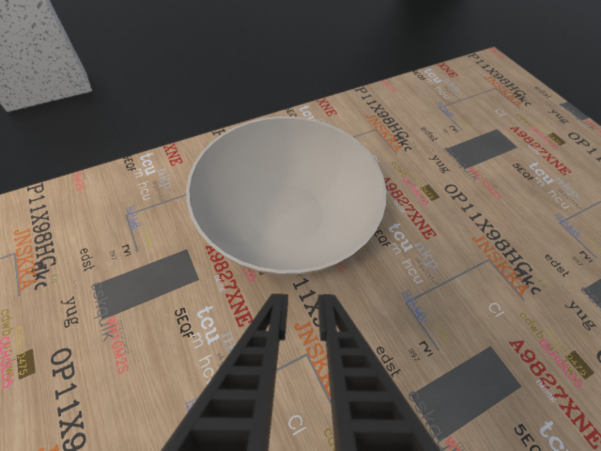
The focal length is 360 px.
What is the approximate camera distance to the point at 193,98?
5.224ft

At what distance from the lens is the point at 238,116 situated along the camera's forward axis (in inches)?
60.56

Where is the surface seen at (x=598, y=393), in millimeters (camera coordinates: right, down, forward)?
(253, 142, 306)

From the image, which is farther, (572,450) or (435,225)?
(435,225)

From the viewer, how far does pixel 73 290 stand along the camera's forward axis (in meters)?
0.335

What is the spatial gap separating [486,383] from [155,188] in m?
0.379

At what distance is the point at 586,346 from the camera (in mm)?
327

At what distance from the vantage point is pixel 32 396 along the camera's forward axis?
0.938 ft

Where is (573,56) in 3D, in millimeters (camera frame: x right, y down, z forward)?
(1443, -892, 1904)

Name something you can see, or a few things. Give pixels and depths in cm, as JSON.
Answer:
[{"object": "bowl", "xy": [285, 195], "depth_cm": 40.1}]

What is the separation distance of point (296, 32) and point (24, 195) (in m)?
1.844

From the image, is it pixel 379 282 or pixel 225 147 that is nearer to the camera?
pixel 379 282

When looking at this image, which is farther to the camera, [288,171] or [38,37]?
[38,37]

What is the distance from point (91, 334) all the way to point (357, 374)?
30.0 cm

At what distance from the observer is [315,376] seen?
0.303m

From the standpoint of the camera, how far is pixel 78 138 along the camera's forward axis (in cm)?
143.0

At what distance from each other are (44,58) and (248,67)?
0.825 meters

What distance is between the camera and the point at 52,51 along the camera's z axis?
1.398 metres
